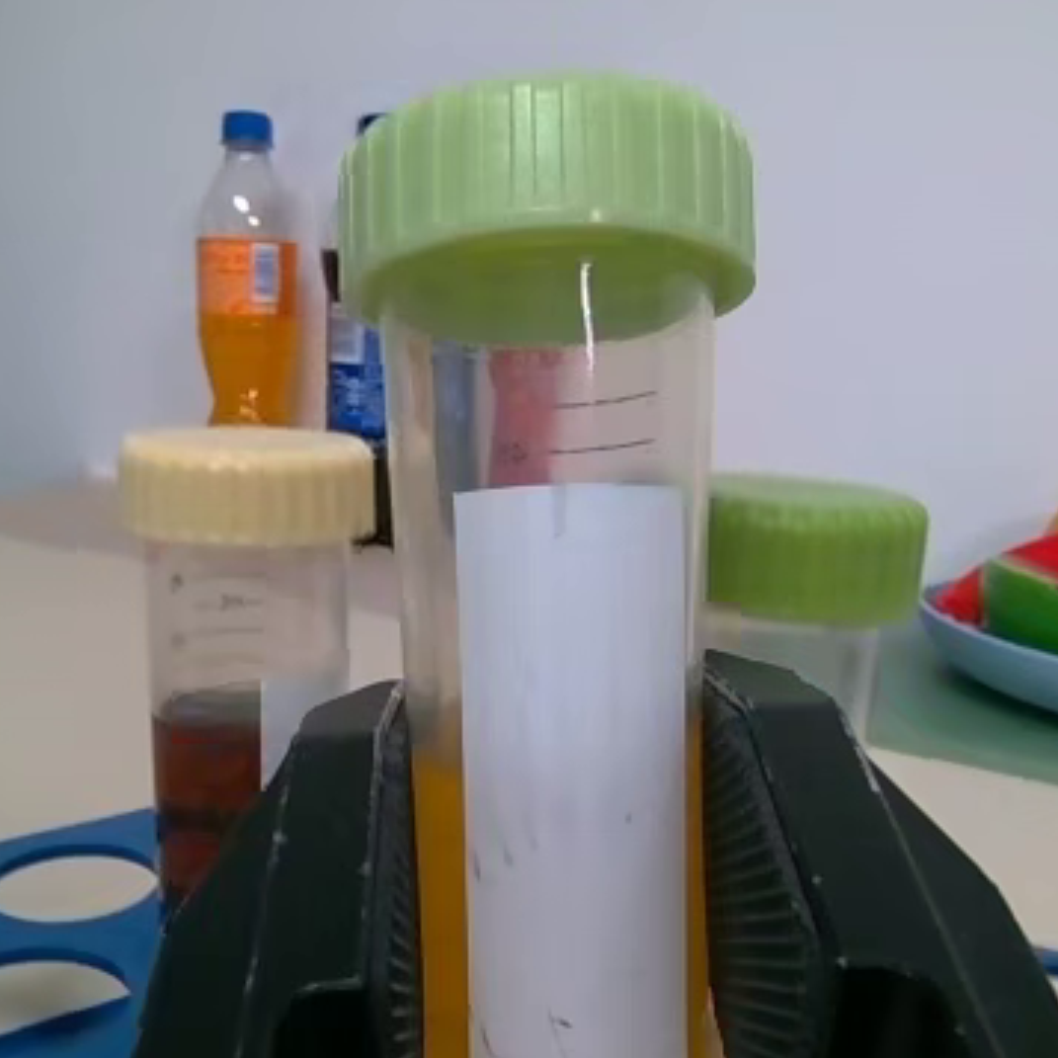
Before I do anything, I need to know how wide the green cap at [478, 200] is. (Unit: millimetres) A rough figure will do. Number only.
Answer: 17
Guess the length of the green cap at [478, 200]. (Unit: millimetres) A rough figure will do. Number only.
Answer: 30
